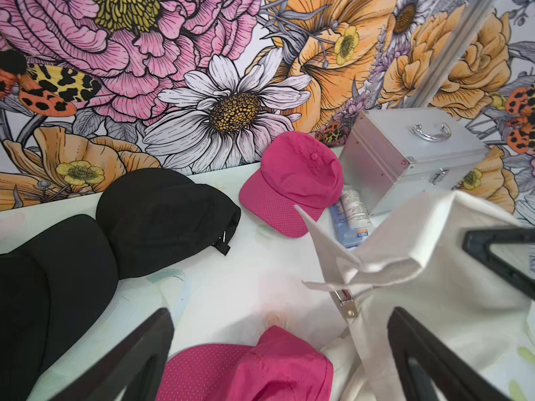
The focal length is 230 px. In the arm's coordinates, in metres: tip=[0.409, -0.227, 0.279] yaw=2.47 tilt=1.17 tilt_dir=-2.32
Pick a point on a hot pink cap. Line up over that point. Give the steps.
Hot pink cap: pixel (247, 371)
Going straight down, the gripper lands at: (247, 367)
Offset right in the image ≈ 0.000 m
Offset up in the image ≈ -0.004 m
Image right, in the arm's axes = (cos(yaw), sin(yaw)) = (cos(2.47), sin(2.47)) = (-0.783, 0.622)
Image up, in the arm's axes = (-sin(yaw), cos(yaw)) = (-0.622, -0.783)
Move = offset right * image right + offset up * image up = 0.000 * (-0.783, 0.622) + (-0.004) * (-0.622, -0.783) = (0.002, 0.003) m
Goal = tip + move = (0.409, -0.227) + (0.002, 0.003) = (0.411, -0.224) m
Length of the move = sqrt(0.002^2 + 0.003^2) = 0.004 m
Lined up already (within 0.02 m)? 0.004 < 0.02, so yes
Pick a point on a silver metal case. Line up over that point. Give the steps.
Silver metal case: pixel (413, 152)
Going straight down, the gripper lands at: (247, 367)
Offset right in the image ≈ 0.267 m
Offset up in the image ≈ 0.296 m
Image right, in the arm's axes = (cos(yaw), sin(yaw)) = (cos(2.47), sin(2.47)) = (-0.783, 0.622)
Image up, in the arm's axes = (-sin(yaw), cos(yaw)) = (-0.622, -0.783)
Move = offset right * image right + offset up * image up = 0.267 * (-0.783, 0.622) + 0.296 * (-0.622, -0.783) = (-0.393, -0.066) m
Goal = tip + move = (0.409, -0.227) + (-0.393, -0.066) = (0.016, -0.293) m
Length of the move = sqrt((-0.393)^2 + (-0.066)^2) = 0.399 m
Lined up already (within 0.02 m)? 0.399 >= 0.02, so no
